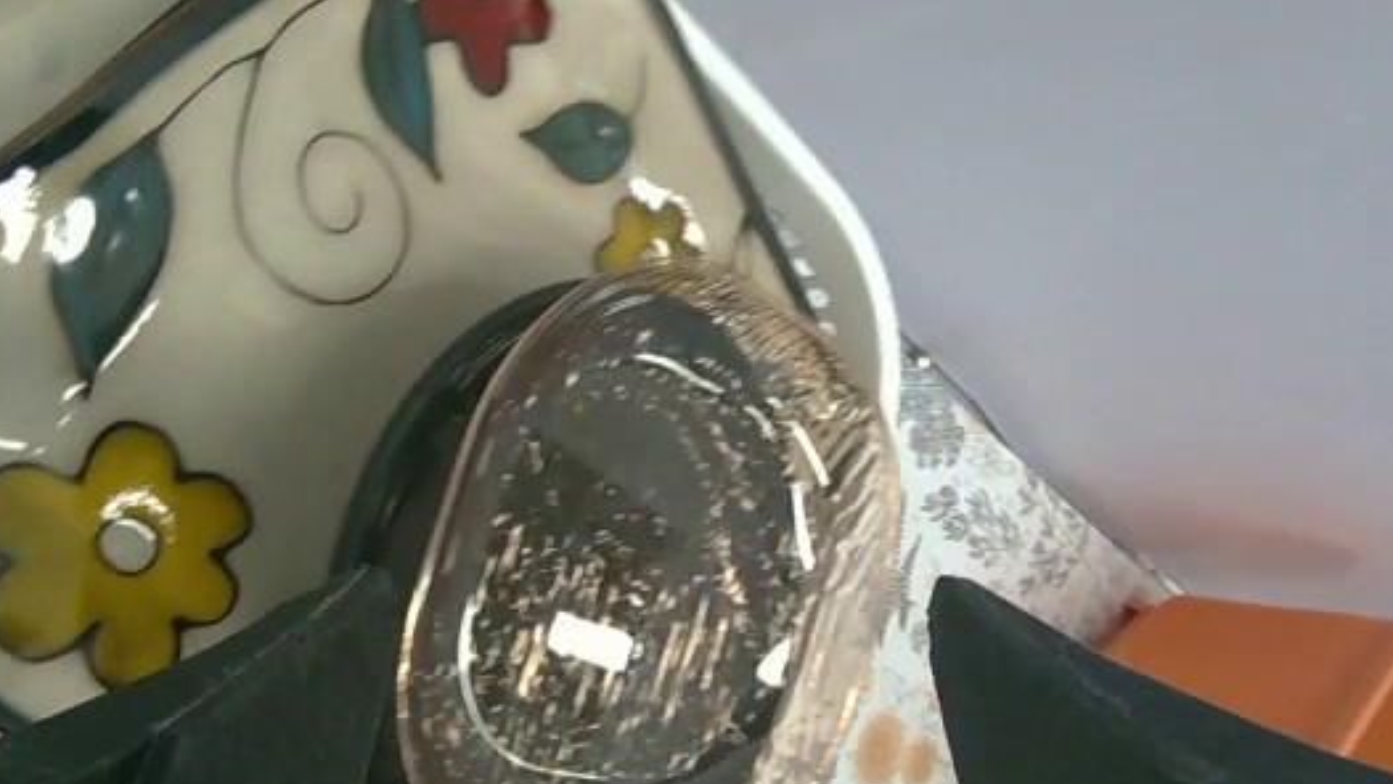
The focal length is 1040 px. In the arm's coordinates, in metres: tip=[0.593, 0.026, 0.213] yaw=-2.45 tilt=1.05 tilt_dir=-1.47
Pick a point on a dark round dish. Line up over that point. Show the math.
Dark round dish: at (390, 509)
Spot straight below the gripper: (436, 552)
Offset right in the image ≈ -0.009 m
Offset up in the image ≈ 0.008 m
Image right, in the arm's axes = (cos(yaw), sin(yaw)) = (cos(-2.45), sin(-2.45)) = (-0.770, -0.638)
Image up, in the arm's axes = (-sin(yaw), cos(yaw)) = (0.638, -0.770)
Move = offset right × image right + offset up × image up = -0.009 × (-0.770, -0.638) + 0.008 × (0.638, -0.770) = (0.012, 0.000) m
Target = tip + move = (0.593, 0.026) + (0.012, 0.000) = (0.605, 0.026) m
Distance to move = √(0.012² + 0.000²) = 0.012 m
Lined up before the move (within 0.02 m)? 0.012 < 0.02, so yes
